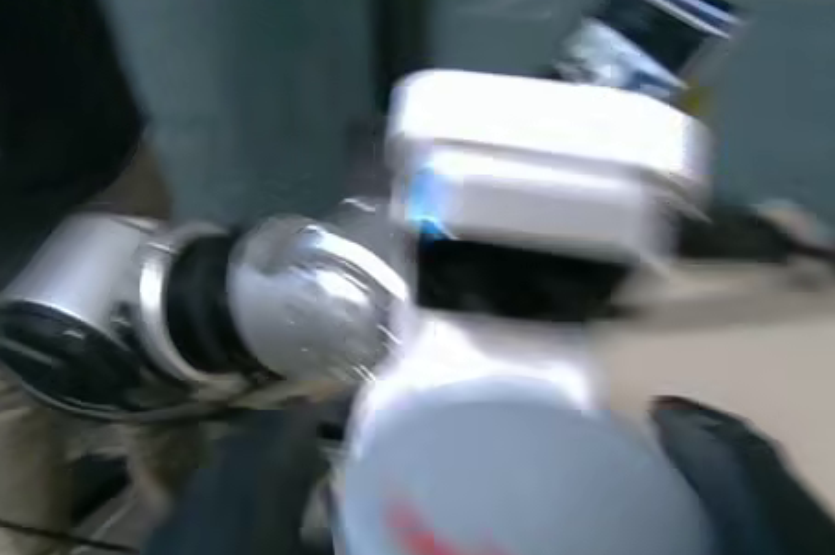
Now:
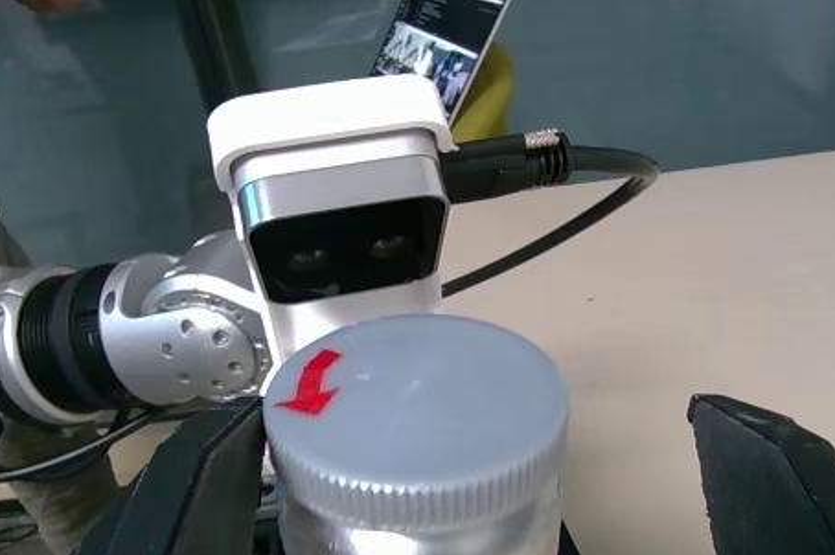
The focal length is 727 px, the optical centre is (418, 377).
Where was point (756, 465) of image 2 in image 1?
on the gripper
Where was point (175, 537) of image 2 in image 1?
on the gripper
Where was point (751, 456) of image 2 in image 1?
on the gripper
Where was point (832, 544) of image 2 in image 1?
on the gripper
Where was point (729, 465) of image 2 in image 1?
on the gripper
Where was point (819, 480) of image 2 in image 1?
on the gripper
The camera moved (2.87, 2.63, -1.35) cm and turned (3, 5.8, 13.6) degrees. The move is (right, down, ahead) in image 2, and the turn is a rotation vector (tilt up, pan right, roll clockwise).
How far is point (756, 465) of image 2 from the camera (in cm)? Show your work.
Match in image 1: it moves with the camera, so can't triangulate
Estimated depth: about 10.2 cm
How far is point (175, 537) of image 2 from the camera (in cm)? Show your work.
Match in image 1: it moves with the camera, so can't triangulate
Estimated depth: about 8.4 cm
